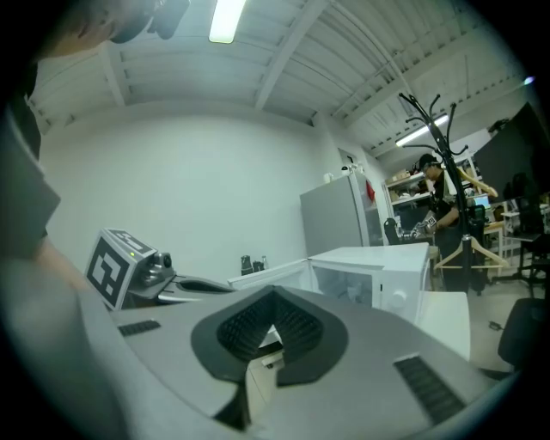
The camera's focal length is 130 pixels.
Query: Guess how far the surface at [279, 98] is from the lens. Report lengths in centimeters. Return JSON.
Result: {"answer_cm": 134.9}
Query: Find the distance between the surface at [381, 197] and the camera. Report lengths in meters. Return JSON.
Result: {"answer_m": 2.301}
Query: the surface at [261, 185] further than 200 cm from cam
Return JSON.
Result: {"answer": false}
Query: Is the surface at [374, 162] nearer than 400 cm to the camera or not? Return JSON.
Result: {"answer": true}
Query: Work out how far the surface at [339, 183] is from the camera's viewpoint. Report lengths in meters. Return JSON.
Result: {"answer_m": 0.861}
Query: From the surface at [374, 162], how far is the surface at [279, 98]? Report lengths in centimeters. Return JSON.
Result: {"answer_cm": 260.0}
